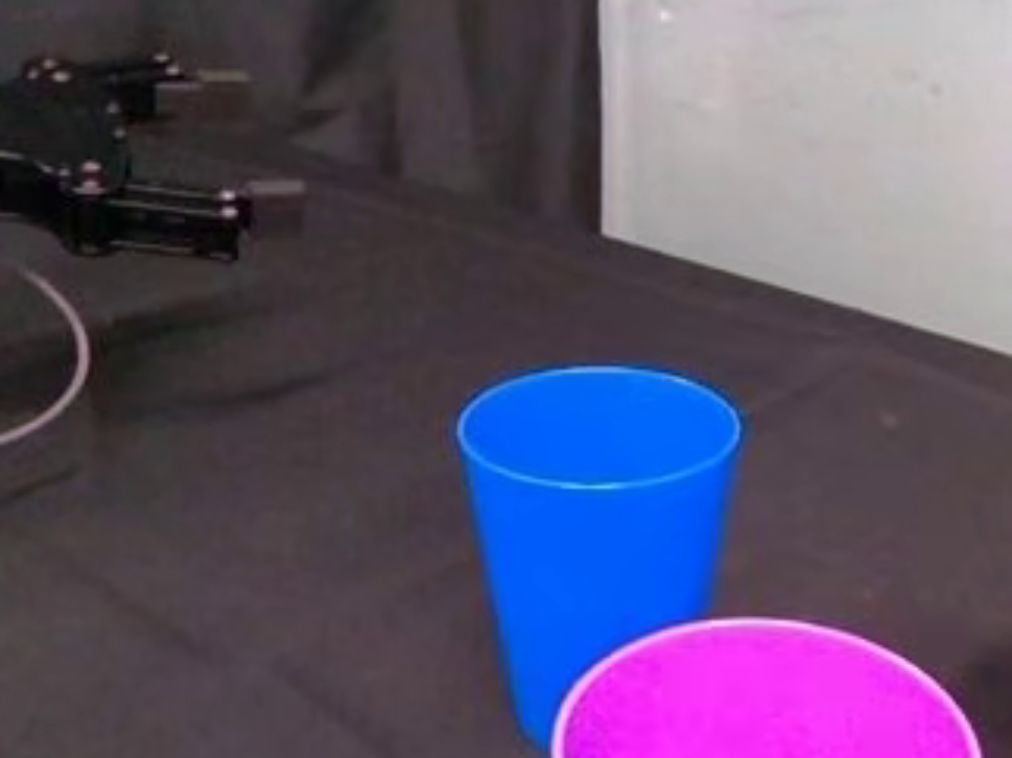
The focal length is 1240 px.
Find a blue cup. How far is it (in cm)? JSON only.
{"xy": [609, 449], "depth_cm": 31.5}
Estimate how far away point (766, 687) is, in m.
0.212
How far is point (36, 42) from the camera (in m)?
0.797
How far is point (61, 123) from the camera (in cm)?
40.8
